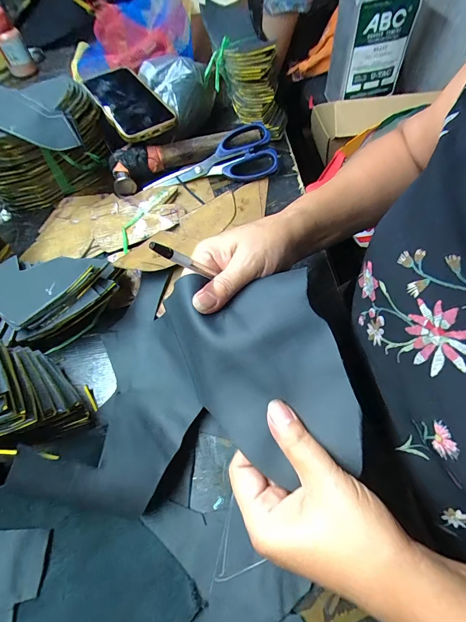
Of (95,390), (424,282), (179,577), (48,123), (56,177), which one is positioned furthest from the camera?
(56,177)

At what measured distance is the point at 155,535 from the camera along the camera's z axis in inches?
9.69

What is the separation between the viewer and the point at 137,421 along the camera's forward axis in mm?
272

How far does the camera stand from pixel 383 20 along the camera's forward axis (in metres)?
0.70

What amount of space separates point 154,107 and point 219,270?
0.32m

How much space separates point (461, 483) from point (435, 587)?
0.06m

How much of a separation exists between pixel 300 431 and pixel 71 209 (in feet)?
1.38

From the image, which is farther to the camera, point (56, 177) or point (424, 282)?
point (56, 177)

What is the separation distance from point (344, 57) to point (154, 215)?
0.69 meters

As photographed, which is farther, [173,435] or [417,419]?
[173,435]

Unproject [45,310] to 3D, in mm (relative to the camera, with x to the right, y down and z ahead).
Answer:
(-180, 0, 305)

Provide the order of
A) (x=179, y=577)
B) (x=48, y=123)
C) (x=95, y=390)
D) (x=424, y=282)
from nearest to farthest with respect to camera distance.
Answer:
(x=424, y=282)
(x=179, y=577)
(x=95, y=390)
(x=48, y=123)

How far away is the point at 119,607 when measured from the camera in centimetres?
21.8

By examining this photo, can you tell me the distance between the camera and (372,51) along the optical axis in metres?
0.74

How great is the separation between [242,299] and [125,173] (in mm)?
293

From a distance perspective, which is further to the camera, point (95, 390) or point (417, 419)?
point (95, 390)

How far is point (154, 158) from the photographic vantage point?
444 millimetres

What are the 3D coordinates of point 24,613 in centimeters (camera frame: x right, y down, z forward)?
(-13.6, 19.7, 20.7)

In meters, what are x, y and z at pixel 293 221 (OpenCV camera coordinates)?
(0.054, -0.079, 0.280)

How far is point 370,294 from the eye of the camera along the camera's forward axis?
10.16 inches

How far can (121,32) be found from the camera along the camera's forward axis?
60.8 centimetres

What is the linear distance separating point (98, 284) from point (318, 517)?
273mm

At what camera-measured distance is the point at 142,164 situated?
17.40 inches
